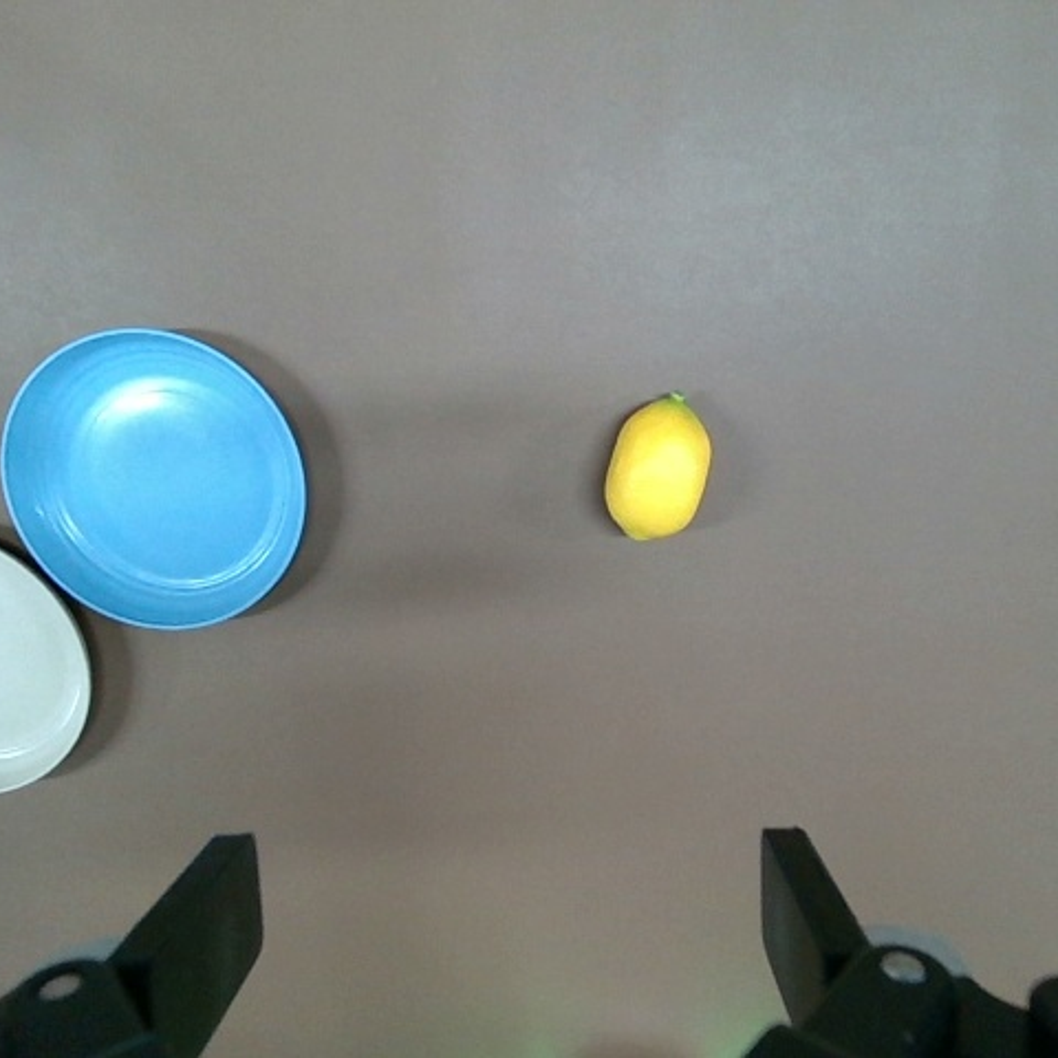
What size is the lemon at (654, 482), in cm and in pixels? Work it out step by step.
Real span: about 8.9 cm
Edge pixels: (639, 538), (679, 396)
Span in pixels = sqrt((679 - 639)^2 + (538 - 396)^2) = 148 px
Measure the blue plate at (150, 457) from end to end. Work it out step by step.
Real span: about 19.8 cm
Edge pixels: (41, 366), (267, 592)
Span in pixels = sqrt((267 - 41)^2 + (592 - 366)^2) = 320 px
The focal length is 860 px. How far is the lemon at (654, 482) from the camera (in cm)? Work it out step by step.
Depth = focal length * real span / span in pixels = 860 * 8.9 / 148 = 51.7 cm
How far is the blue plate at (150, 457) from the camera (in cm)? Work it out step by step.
Depth = focal length * real span / span in pixels = 860 * 19.8 / 320 = 53.2 cm
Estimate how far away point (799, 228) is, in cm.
52.2
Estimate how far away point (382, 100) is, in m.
0.512
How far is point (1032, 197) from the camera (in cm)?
51.3
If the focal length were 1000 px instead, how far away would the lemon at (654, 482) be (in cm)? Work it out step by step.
Depth = focal length * real span / span in pixels = 1000 * 8.9 / 148 = 60.1 cm
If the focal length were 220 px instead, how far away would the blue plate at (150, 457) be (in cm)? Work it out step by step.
Depth = focal length * real span / span in pixels = 220 * 19.8 / 320 = 13.6 cm
